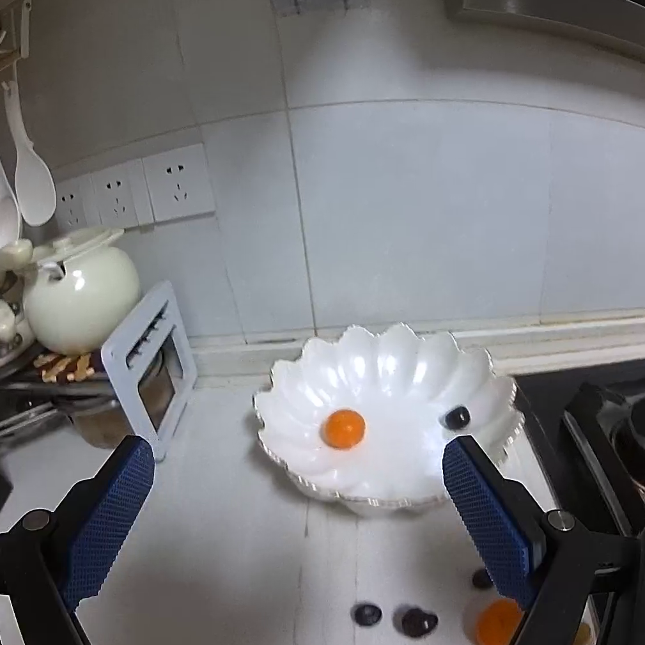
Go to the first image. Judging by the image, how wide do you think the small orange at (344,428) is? 4.9 centimeters
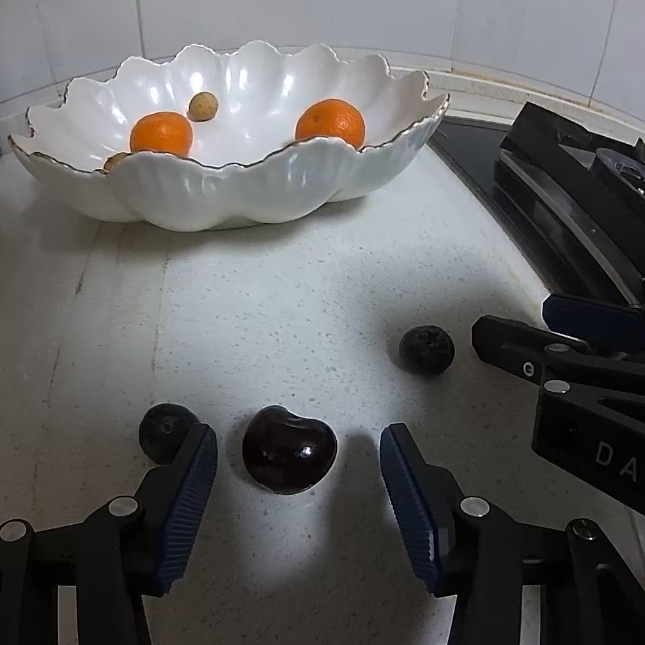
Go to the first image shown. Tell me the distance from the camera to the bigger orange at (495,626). 19.7 centimeters
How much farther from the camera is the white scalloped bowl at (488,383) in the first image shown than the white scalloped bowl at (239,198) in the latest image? 26.2 centimeters
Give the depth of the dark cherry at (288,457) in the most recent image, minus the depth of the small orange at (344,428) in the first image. -29.7 centimeters
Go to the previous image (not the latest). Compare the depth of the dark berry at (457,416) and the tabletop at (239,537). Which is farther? The dark berry
